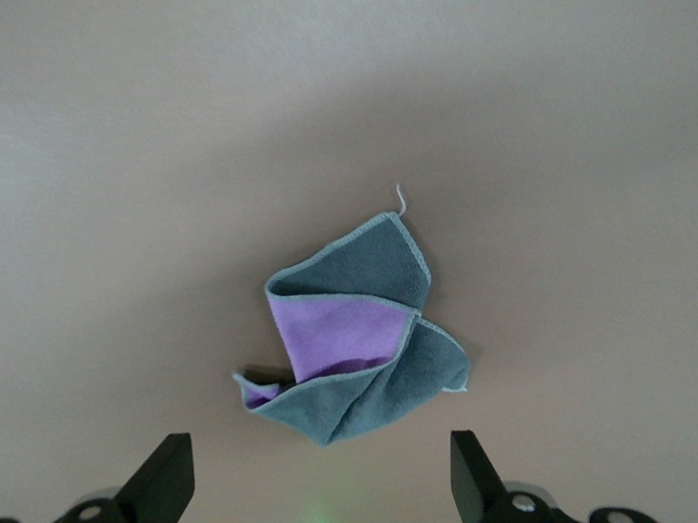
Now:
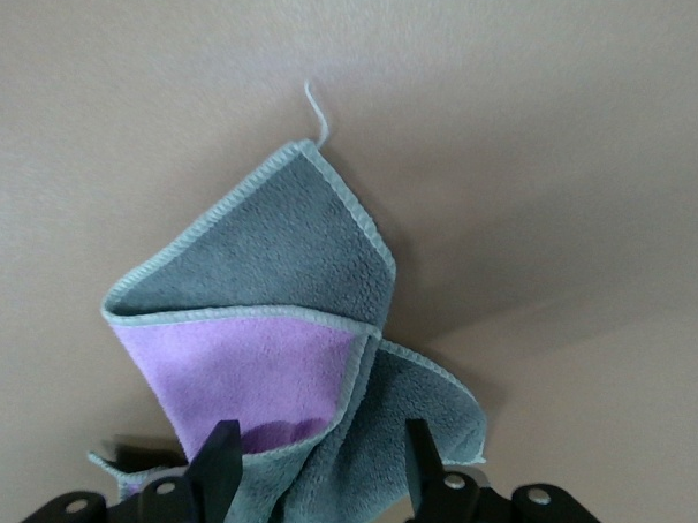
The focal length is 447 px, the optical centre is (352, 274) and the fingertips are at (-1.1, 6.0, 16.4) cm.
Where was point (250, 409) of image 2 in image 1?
[337, 351]
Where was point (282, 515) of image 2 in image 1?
[351, 412]
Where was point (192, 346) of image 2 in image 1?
[312, 313]
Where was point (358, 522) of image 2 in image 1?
[395, 418]
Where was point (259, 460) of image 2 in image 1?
[347, 377]
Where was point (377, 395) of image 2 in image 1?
[411, 347]
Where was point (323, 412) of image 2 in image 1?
[386, 353]
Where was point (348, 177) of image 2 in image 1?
[412, 232]
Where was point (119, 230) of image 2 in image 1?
[278, 249]
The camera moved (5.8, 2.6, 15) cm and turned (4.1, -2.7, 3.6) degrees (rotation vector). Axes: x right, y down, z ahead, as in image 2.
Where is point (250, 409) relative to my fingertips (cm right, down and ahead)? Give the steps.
Match in image 1: (337, 351)
Lens distortion: small
With the camera's turn undone = (337, 351) rotated by (-4.1, 2.7, -3.6) degrees = (364, 385)
Parallax in x = 364 - 250 = 114 px
Pixels from centre = 364 - 352 = 12 px
Depth = (focal length * move right - pixels from centre * move ahead) / parallax = (447 * 5.8 - 12 * 15) / 114 = (2592.6 - 180) / 114 = 2412.6 / 114 = 21.2 cm
Right of the camera = (x - centre x) * depth / focal length = (250 - 352) * 21.2 / 447 = -4.8 cm
Down from the camera = (y - centre y) * depth / focal length = (409 - 274) * 21.2 / 447 = 6.4 cm
From the fingertips = (right, down, depth) - fingertips = (-4.8, 6.4, 21.2) - (-1.1, 6.0, 16.4) = (-3.7, 0.4, 4.8) cm
Would closing now pinch that exact spot? no
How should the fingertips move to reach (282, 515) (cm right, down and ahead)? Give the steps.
Match in image 1: (351, 412)
Lens distortion: small
With the camera's turn undone = (351, 412) rotated by (-4.1, 2.7, -3.6) degrees = (382, 447)
Parallax in x = 382 - 282 = 100 px
Pixels from centre = 382 - 352 = 30 px
Depth = (focal length * move right - pixels from centre * move ahead) / parallax = (447 * 5.8 - 30 * 15) / 100 = (2592.6 - 450) / 100 = 2142.6 / 100 = 21.4 cm
Right of the camera = (x - centre x) * depth / focal length = (282 - 352) * 21.4 / 447 = -3.4 cm
Down from the camera = (y - centre y) * depth / focal length = (515 - 274) * 21.4 / 447 = 11.5 cm
From the fingertips = (right, down, depth) - fingertips = (-3.4, 11.5, 21.4) - (-1.1, 6.0, 16.4) = (-2.3, 5.5, 5.0) cm
Would closing now pinch that exact spot? no
